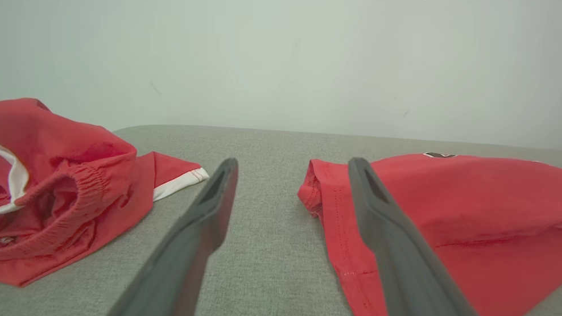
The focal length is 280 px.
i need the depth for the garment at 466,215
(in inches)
From where the picture was taken, the garment at 466,215 is about 9.5 inches away.

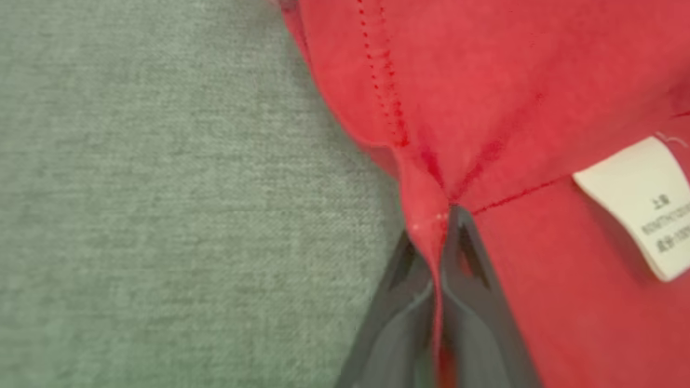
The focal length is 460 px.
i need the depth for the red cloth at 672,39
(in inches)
From where the picture was taken, the red cloth at 672,39 is about 4.2 inches away.

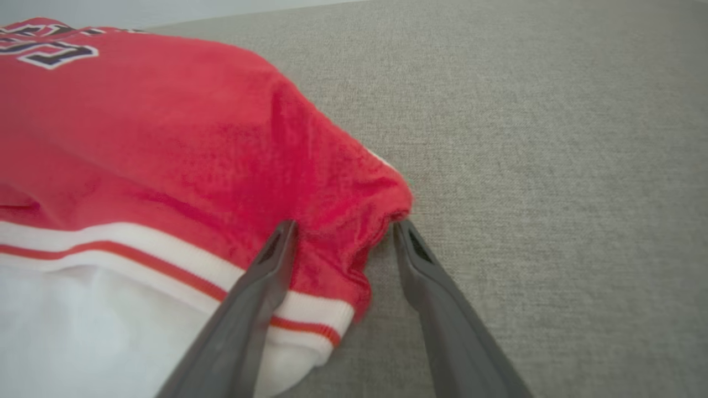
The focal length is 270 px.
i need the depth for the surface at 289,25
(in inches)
From where the picture was taken, the surface at 289,25 is about 9.6 inches away.

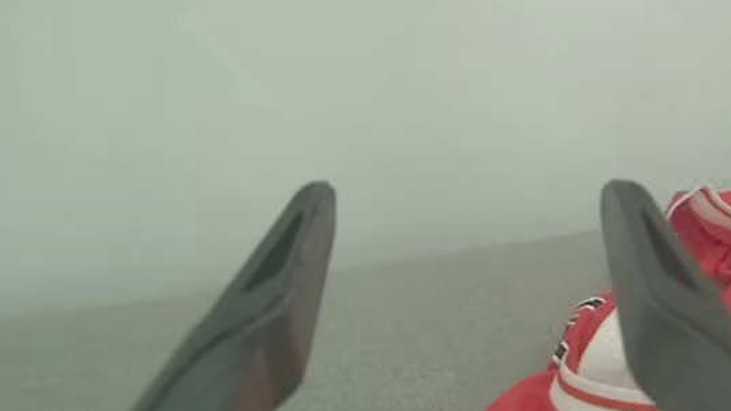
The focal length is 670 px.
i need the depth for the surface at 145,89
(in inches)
From where the picture was taken, the surface at 145,89 is about 20.9 inches away.

